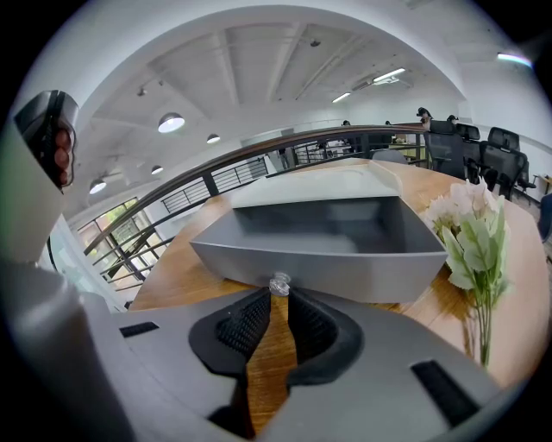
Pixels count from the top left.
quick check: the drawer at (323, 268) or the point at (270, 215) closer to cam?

drawer at (323, 268)

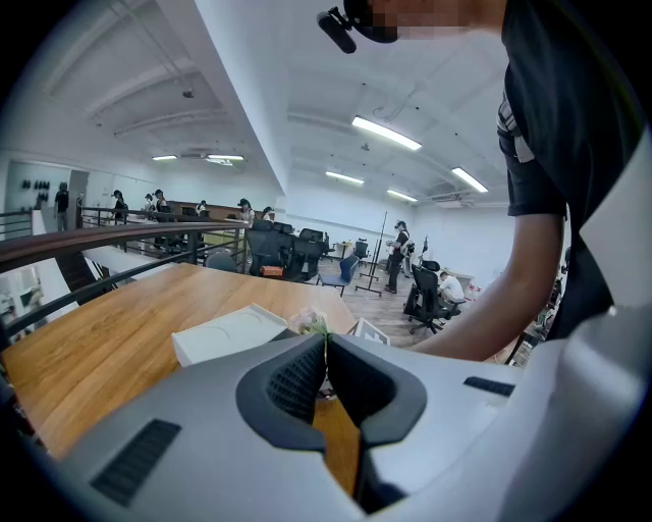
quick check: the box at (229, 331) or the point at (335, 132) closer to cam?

box at (229, 331)

